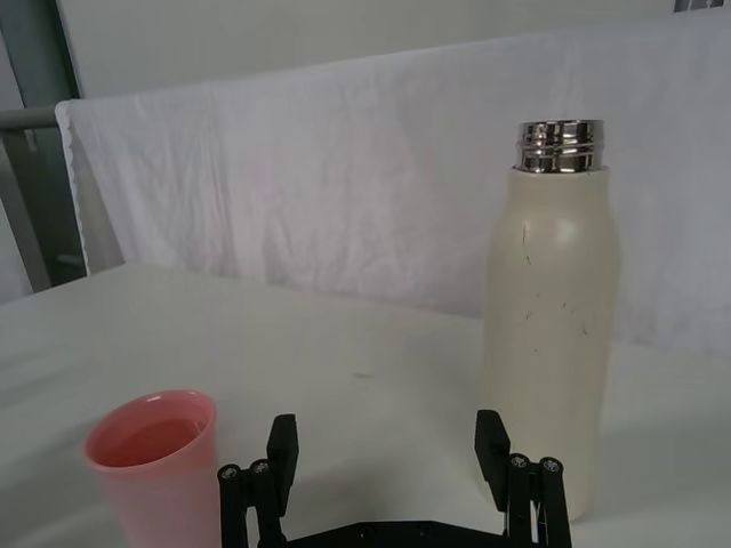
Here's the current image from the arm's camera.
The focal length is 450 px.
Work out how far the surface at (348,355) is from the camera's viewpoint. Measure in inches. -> The depth of the surface at (348,355) is 18.7 inches.
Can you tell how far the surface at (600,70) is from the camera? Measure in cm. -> Measured from the camera, the surface at (600,70) is 44.7 centimetres away.
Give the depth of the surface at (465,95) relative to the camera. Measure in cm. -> The estimated depth of the surface at (465,95) from the camera is 51.8 centimetres.
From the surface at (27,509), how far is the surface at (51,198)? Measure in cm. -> The distance from the surface at (27,509) to the surface at (51,198) is 128.8 centimetres.
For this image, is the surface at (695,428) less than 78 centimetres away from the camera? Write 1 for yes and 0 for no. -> 1
